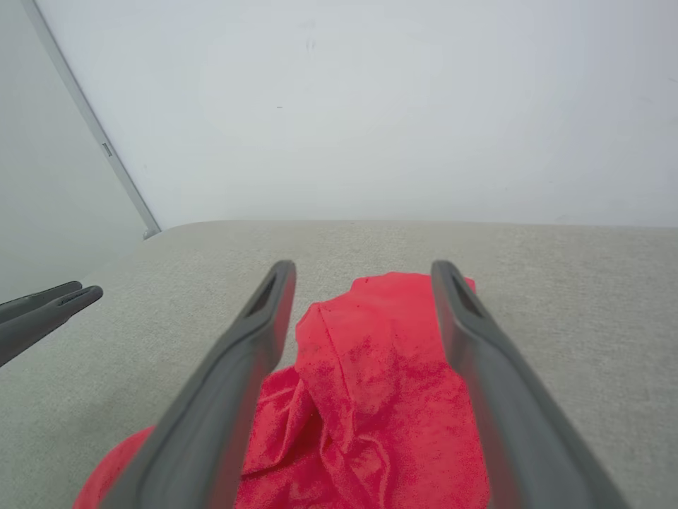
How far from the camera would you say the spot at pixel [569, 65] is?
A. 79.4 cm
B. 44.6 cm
B

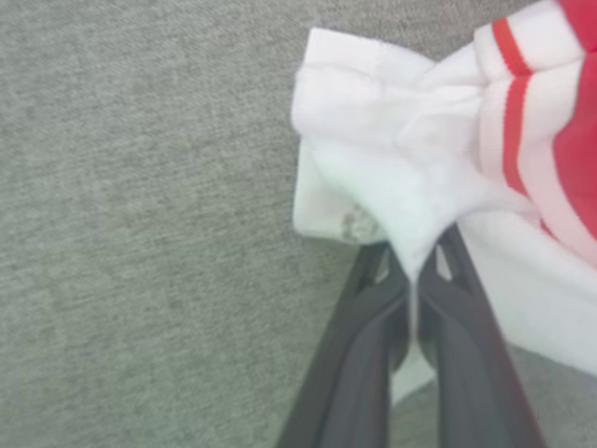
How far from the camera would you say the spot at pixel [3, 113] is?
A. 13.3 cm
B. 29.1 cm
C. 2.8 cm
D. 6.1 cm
A

